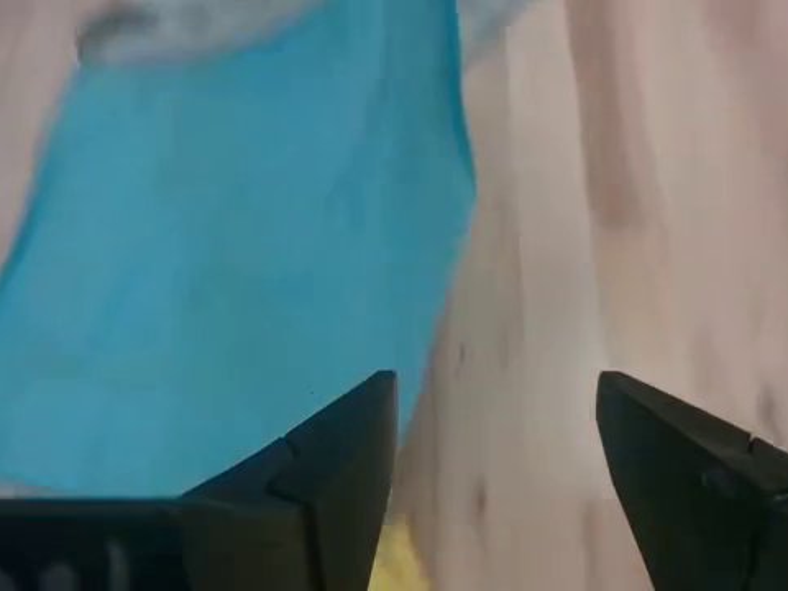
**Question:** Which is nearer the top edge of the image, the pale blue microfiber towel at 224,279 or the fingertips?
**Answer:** The pale blue microfiber towel at 224,279

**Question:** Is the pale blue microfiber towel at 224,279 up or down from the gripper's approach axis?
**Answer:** Down

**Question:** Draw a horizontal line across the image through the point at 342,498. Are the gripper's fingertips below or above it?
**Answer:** Above

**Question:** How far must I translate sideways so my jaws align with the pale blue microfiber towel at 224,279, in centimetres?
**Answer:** Left by 15.2 cm

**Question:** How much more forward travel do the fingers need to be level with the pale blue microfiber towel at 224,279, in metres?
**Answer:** 0.222 m

